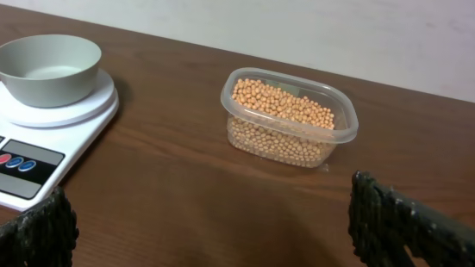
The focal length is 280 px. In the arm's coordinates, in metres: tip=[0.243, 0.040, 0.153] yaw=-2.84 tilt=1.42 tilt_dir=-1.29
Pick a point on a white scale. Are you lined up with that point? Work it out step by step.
White scale: at (7, 149)
Spot straight below the gripper: below the image
Gap right in the image ~ -0.188 m
Gap up in the image ~ 0.158 m
Image right, in the arm's axes = (cos(yaw), sin(yaw)) = (cos(-2.84), sin(-2.84)) = (-0.955, -0.297)
Image up, in the arm's axes = (-sin(yaw), cos(yaw)) = (0.297, -0.955)
Move = gap right * image right + gap up * image up = -0.188 * (-0.955, -0.297) + 0.158 * (0.297, -0.955) = (0.226, -0.095) m
Goal = tip + move = (0.243, 0.040) + (0.226, -0.095) = (0.469, -0.055) m
Distance to move = sqrt(0.226**2 + (-0.095)**2) = 0.245 m
Lined up (within 0.02 m)? 0.245 >= 0.02, so no
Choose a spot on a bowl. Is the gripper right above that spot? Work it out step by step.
Bowl: at (43, 65)
Spot straight below the gripper: below the image
Gap right in the image ~ -0.206 m
Gap up in the image ~ 0.289 m
Image right, in the arm's axes = (cos(yaw), sin(yaw)) = (cos(-2.84), sin(-2.84)) = (-0.955, -0.297)
Image up, in the arm's axes = (-sin(yaw), cos(yaw)) = (0.297, -0.955)
Move = gap right * image right + gap up * image up = -0.206 * (-0.955, -0.297) + 0.289 * (0.297, -0.955) = (0.283, -0.215) m
Goal = tip + move = (0.243, 0.040) + (0.283, -0.215) = (0.526, -0.175) m
Distance to move = sqrt(0.283**2 + (-0.215)**2) = 0.355 m
Lined up (within 0.02 m)? 0.355 >= 0.02, so no
